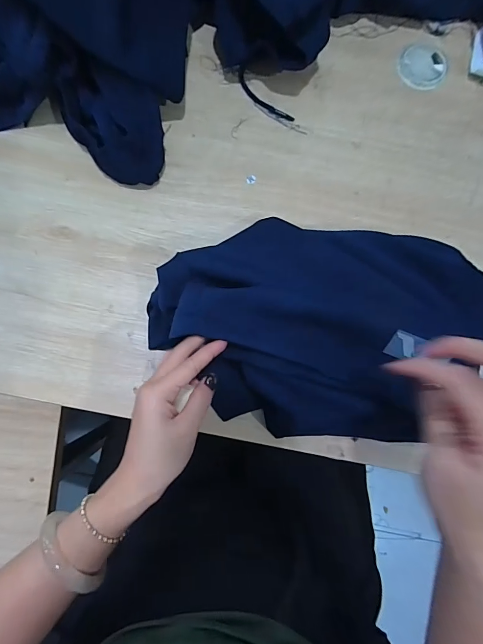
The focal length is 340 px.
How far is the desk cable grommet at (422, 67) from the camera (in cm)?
43.8
